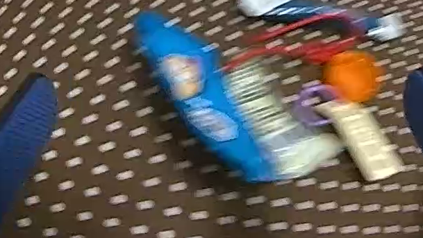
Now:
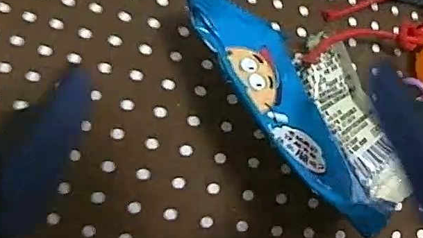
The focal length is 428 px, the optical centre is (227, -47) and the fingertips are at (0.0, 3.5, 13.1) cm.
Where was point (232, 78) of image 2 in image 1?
[165, 72]
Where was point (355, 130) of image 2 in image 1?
[265, 121]
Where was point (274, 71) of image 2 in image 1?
[198, 69]
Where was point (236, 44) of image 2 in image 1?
[170, 53]
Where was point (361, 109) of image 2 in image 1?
[273, 107]
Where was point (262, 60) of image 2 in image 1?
[189, 61]
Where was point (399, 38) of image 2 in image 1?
[309, 54]
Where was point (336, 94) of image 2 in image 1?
[252, 94]
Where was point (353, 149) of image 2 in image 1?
[260, 135]
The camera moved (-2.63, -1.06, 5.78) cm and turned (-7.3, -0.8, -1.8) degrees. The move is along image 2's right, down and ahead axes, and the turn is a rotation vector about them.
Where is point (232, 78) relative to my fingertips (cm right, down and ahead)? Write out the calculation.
Match in image 1: (165, 72)
Lens distortion: small
Corrected for the turn = (165, 72) rotated by (7.3, 0.8, 1.8) degrees = (170, 13)
Disparity in y = 13 − 78 = -65 px
Pixels from centre = 13 − (-47) = 60 px
Depth = (focal length × move down − pixels from centre × move ahead) / disparity = (428 × (-1.06) − 60 × 5.78) / (-65) = (-453.68 − 346.8) / (-65) = -800.48 / (-65) = 12.3 cm
Right of the camera = (x − centre x) × depth / focal length = (232 − 227) × 12.3 / 428 = 0.1 cm
Down from the camera = (y − centre y) × depth / focal length = (78 − (-47)) × 12.3 / 428 = 3.6 cm
Offset = (right, down, depth) − fingertips = (0.1, 3.6, 12.3) − (0.0, 3.5, 13.1) = (0.1, 0.1, -0.8) cm
Would the fingertips close on that exact spot? yes
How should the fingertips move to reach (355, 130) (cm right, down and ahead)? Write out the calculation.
Match in image 1: (265, 121)
Lens distortion: too large to triangulate
Estimated depth ≈ 14.5 cm
Right of the camera ≈ 4.8 cm
Down from the camera ≈ 6.6 cm
Offset = (right, down, depth) − fingertips = (4.8, 6.6, 14.5) − (0.0, 3.5, 13.1) = (4.8, 3.1, 1.4) cm
Would the fingertips close on that exact spot? no
